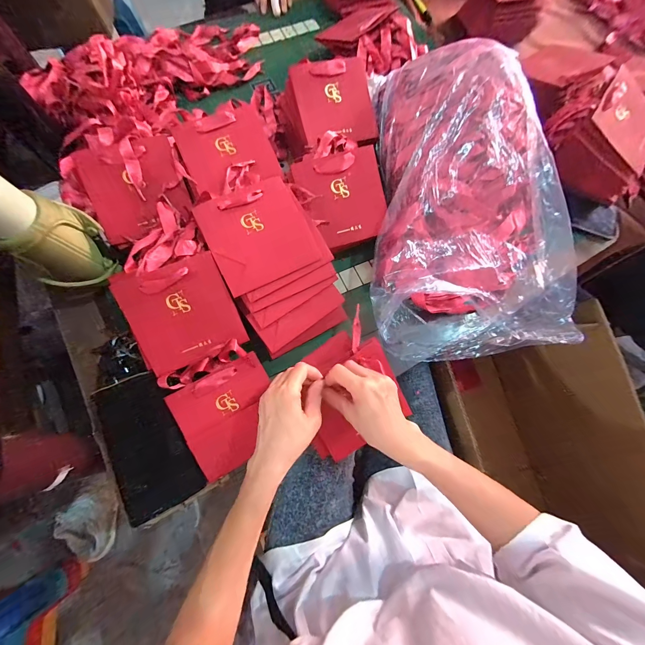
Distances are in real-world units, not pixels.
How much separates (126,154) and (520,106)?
60.1cm

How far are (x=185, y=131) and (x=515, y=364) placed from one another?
3.208ft

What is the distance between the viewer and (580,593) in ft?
0.85

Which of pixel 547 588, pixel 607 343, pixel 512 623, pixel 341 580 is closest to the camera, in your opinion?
pixel 512 623

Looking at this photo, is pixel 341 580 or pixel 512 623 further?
pixel 341 580

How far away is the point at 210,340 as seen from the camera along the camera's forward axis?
417 mm

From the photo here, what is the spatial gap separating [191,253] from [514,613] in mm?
525

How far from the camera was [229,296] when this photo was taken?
40.4cm

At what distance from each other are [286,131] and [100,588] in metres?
1.28

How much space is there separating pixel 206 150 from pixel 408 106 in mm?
346

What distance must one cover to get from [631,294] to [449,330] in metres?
0.65

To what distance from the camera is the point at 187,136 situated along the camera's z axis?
1.437ft

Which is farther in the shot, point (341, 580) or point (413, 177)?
point (413, 177)

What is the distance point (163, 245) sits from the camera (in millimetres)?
410

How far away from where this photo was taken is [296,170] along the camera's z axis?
44.5 cm

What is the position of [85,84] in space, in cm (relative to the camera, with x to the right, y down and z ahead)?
(-41.8, -41.9, 49.9)

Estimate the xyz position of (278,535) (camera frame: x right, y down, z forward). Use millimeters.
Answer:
(-68, 329, 437)

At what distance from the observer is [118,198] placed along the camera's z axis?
43.7 cm

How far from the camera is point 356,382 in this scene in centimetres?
34.1

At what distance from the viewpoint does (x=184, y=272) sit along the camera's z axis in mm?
387

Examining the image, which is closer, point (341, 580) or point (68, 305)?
point (341, 580)

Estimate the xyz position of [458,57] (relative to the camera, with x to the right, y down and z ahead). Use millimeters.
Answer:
(224, -436, 464)

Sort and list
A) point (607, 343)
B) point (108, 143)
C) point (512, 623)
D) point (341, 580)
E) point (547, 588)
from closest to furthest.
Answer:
point (512, 623), point (547, 588), point (341, 580), point (108, 143), point (607, 343)
